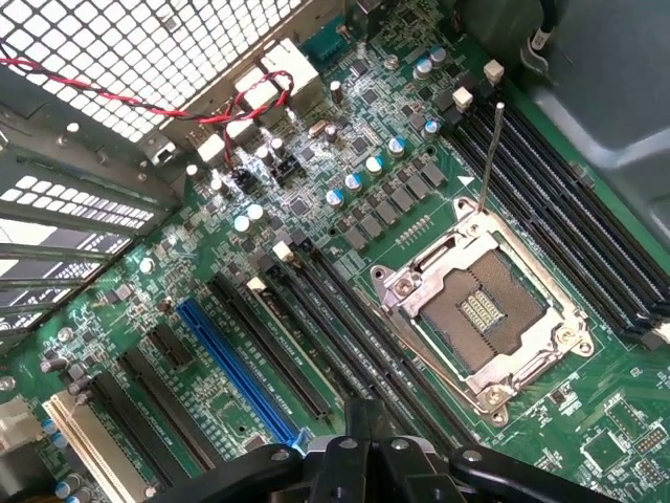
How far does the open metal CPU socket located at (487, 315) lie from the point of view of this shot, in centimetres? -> Around 21.0 cm.
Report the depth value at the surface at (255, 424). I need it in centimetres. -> Around 21.5 cm.
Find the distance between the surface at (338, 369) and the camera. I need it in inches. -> Around 8.2 in.
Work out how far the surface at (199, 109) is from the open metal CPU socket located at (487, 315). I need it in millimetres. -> Around 175 mm.
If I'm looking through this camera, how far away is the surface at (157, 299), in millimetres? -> Around 222 mm.
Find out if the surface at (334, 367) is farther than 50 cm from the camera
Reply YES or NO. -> NO.
